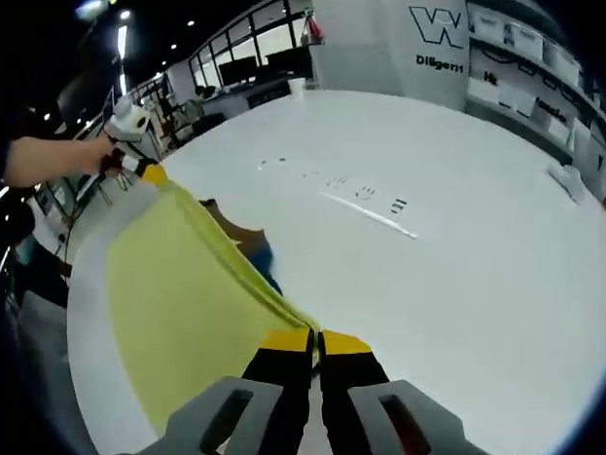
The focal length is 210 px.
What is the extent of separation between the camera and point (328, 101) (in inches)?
23.14

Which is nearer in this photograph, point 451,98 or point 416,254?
point 416,254

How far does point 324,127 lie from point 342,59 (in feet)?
2.359

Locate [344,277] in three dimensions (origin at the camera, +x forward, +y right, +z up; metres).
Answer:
(0.167, 0.035, -0.042)

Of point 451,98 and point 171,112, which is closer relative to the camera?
point 451,98

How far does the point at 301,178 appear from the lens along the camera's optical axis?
0.918 ft

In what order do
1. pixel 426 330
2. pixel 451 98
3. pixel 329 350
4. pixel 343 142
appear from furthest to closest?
pixel 451 98
pixel 343 142
pixel 426 330
pixel 329 350

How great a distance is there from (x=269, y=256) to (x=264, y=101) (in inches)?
85.99

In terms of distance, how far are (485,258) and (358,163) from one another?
0.702 ft

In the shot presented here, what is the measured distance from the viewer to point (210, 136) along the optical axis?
571mm

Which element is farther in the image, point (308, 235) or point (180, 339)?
point (308, 235)

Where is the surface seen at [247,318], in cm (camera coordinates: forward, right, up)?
(14.9, -4.5, -7.1)

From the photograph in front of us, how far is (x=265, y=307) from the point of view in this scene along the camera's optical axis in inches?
6.03

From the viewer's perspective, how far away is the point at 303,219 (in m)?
0.223

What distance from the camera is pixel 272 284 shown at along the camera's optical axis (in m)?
0.170

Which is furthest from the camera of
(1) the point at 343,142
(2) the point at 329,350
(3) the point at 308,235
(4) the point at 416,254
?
(1) the point at 343,142

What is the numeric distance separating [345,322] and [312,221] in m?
0.112

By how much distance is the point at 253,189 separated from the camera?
286 millimetres

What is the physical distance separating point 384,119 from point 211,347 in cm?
51.8

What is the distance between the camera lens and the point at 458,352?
0.099 metres

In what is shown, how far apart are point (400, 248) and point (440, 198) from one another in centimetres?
10.0

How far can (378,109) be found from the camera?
46.9cm

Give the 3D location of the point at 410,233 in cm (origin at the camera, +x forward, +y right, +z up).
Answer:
(18.4, 10.6, -0.5)
